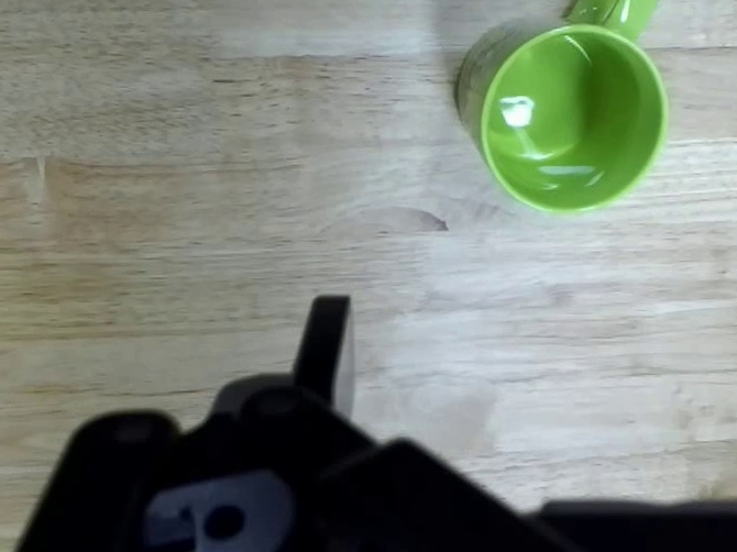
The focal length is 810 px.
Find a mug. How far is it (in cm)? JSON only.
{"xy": [578, 118], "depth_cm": 44.8}
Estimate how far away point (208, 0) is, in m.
0.42
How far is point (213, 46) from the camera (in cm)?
43.2
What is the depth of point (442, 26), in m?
0.44
